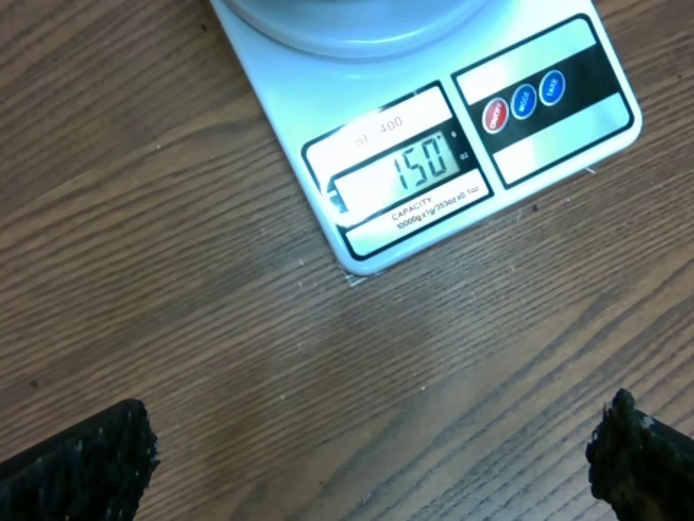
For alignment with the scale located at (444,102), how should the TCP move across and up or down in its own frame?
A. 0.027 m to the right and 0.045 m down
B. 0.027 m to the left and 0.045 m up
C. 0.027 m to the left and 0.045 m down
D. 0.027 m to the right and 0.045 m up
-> D.
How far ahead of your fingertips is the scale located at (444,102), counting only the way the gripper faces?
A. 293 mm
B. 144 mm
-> B.
